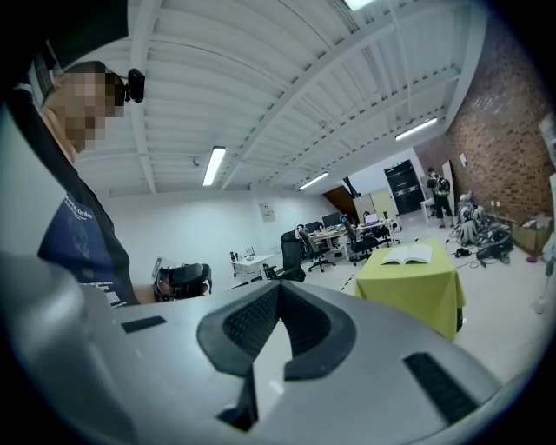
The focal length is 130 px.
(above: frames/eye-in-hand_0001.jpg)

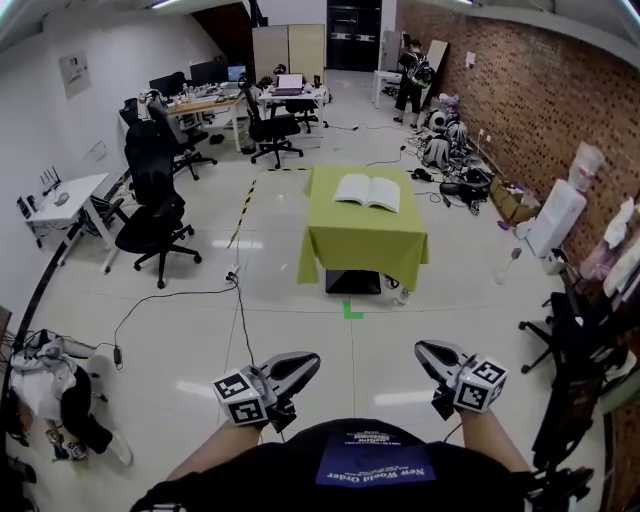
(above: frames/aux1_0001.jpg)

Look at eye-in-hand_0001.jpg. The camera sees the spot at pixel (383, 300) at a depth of 0.61 m.
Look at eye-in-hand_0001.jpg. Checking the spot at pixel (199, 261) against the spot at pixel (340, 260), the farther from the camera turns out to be the spot at pixel (340, 260).
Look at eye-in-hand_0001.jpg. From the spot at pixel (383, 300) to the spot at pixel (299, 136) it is 2.81 m.
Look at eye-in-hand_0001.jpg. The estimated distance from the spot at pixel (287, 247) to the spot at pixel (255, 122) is 2.09 m.
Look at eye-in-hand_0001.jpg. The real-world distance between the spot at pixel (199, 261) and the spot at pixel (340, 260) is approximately 3.49 m.
